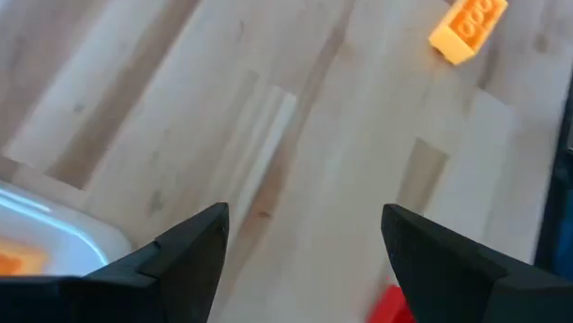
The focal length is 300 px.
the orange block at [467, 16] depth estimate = 238 millimeters
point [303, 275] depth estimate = 199 millimeters
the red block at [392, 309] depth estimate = 198 millimeters
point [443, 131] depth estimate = 243 millimeters
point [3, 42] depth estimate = 170 millimeters
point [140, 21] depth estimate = 192 millimeters
